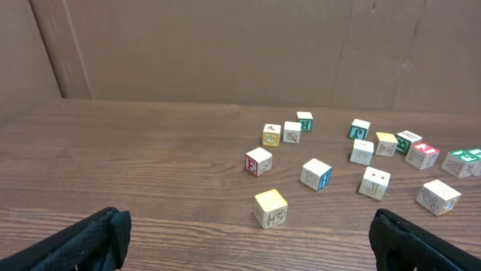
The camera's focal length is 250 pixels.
Measured against the blue-edged cube @ (x=316, y=170) and the pale cube @ (x=438, y=196), the gripper tips sit closer to the blue-edged cube.
